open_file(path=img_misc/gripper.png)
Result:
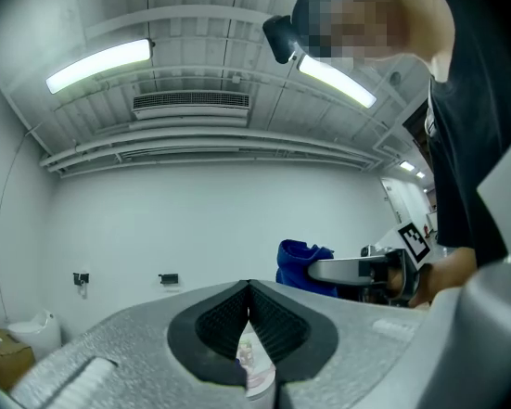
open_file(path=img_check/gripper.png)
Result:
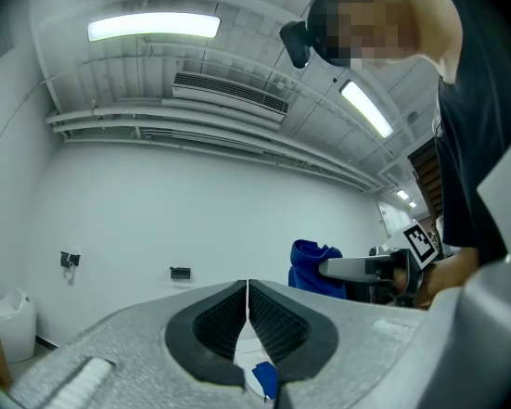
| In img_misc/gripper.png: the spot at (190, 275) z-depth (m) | 1.22 |
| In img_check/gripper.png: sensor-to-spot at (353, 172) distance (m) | 2.44 |
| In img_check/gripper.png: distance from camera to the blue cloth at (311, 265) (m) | 0.17 |
